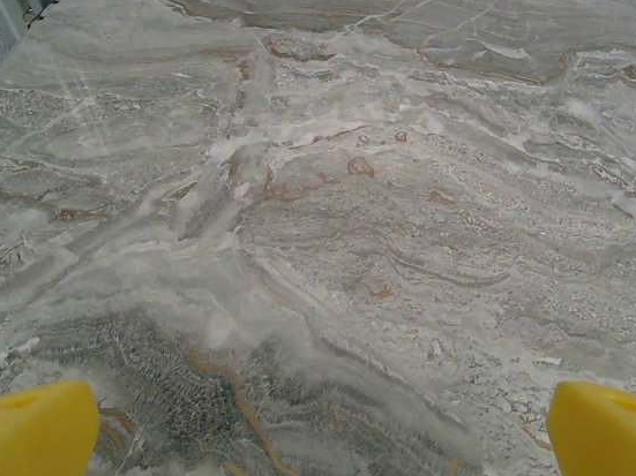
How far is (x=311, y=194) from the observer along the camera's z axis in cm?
22.2

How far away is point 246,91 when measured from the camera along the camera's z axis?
0.276 meters

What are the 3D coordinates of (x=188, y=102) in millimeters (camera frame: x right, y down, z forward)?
(-77, -82, 270)

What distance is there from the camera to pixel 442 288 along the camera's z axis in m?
0.188

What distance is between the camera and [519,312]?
181 mm

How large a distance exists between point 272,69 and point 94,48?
5.09 inches

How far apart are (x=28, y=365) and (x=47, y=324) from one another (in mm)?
17

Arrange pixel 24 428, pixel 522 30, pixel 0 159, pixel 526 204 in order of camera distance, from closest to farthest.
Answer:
pixel 24 428 < pixel 526 204 < pixel 0 159 < pixel 522 30

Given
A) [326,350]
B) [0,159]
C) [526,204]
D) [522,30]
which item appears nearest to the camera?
[326,350]

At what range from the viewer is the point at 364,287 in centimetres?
18.8

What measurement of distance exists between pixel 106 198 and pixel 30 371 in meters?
0.088

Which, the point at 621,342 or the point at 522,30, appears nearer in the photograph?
the point at 621,342

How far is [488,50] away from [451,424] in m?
0.255

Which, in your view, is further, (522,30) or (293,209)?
(522,30)

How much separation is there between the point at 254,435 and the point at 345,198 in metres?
0.115

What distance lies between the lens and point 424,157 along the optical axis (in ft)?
0.781

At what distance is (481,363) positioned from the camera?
0.167 meters

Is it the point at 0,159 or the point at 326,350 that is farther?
the point at 0,159

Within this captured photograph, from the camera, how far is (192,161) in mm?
236

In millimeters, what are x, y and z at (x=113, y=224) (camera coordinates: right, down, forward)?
(-95, -6, 210)

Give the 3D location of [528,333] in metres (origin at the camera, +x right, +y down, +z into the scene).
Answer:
(0.081, 0.037, 0.175)

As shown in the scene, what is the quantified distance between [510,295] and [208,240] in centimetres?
13.2

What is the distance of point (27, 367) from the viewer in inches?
6.55
